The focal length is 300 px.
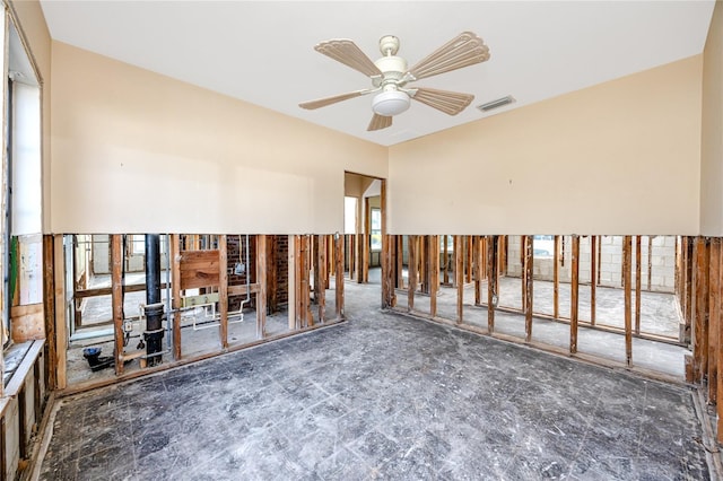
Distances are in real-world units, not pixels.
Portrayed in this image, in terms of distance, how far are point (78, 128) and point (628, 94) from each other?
17.1ft

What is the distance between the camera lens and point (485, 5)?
208 centimetres

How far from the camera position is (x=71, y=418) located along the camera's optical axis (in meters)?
2.20

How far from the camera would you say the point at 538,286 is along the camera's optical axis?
24.1ft

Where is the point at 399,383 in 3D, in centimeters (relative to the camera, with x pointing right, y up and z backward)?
(34, -130, -271)

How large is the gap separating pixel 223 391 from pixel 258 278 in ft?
4.54

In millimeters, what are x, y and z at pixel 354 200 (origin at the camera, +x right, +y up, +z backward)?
(-236, 1289, -9578)

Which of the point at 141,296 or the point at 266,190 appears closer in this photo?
the point at 266,190

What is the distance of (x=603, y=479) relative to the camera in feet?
5.45

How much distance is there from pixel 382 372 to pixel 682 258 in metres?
3.75

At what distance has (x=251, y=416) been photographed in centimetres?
224

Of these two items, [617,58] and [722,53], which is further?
[617,58]

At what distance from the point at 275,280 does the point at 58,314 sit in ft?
9.23

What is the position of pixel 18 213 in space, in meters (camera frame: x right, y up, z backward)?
(-2.31, 0.18, -2.01)

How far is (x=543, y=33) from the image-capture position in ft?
7.77

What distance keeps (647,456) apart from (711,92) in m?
2.71

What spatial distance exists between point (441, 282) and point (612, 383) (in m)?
5.22

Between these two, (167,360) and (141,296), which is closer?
(167,360)

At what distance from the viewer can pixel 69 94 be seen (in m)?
2.58

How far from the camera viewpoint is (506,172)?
12.9 feet

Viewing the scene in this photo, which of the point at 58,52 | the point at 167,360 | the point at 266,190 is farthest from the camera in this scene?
the point at 266,190

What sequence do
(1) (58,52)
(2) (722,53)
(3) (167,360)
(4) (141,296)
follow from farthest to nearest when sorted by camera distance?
1. (4) (141,296)
2. (3) (167,360)
3. (1) (58,52)
4. (2) (722,53)

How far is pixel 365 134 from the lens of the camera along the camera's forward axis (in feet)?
15.6
